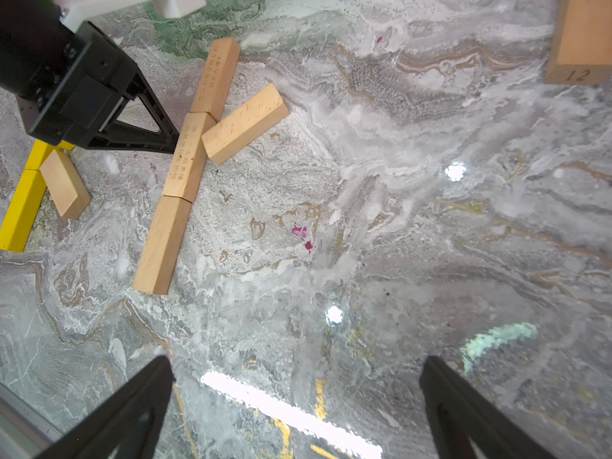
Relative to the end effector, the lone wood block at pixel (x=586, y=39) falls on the right.
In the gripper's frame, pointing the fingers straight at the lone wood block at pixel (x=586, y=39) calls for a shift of 6.2 inches right and 4.3 inches up.
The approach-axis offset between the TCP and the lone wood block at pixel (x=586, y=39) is 4.2 inches.
